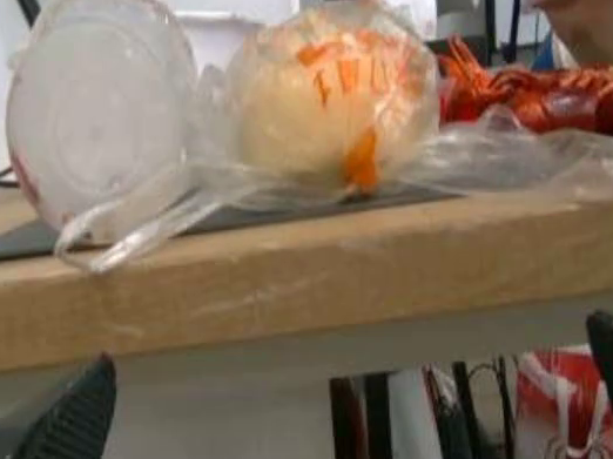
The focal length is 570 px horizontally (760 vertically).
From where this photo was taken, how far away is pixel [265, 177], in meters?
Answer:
about 0.196 meters
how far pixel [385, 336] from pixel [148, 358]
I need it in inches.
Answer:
about 2.8 inches
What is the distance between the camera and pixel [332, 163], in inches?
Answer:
about 7.7 inches
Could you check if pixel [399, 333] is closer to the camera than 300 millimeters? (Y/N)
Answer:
Y
